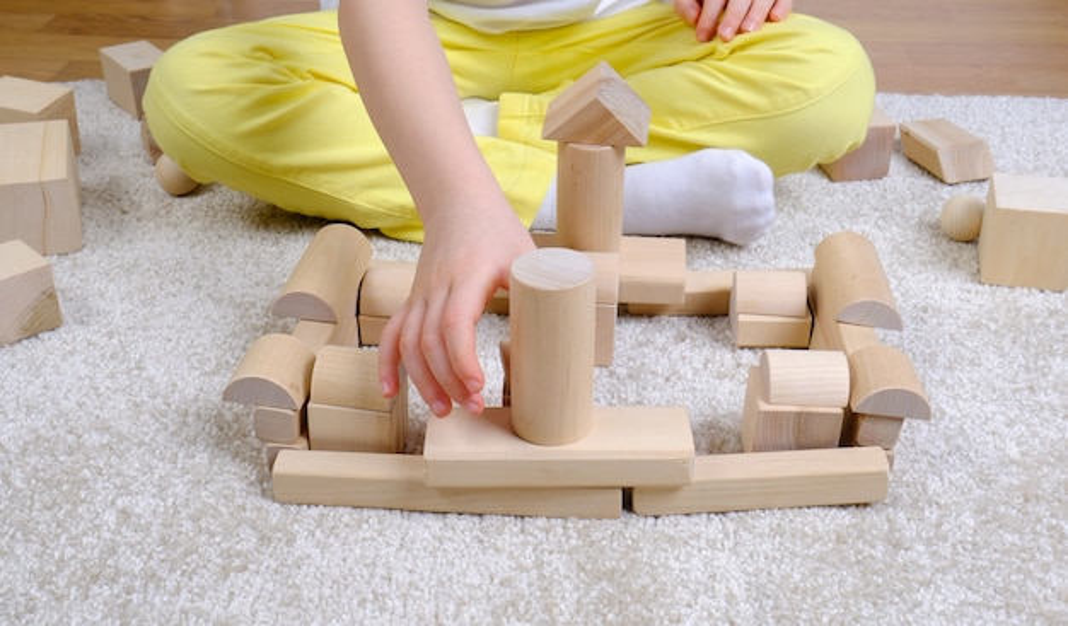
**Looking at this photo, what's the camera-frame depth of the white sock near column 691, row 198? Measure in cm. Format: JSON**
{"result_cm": 90.0}

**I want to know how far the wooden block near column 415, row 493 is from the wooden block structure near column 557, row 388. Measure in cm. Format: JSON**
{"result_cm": 7.9}

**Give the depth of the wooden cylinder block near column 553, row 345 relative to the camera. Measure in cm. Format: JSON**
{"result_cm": 66.1}

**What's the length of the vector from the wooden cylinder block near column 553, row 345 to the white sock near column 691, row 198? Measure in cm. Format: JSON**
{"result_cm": 26.0}

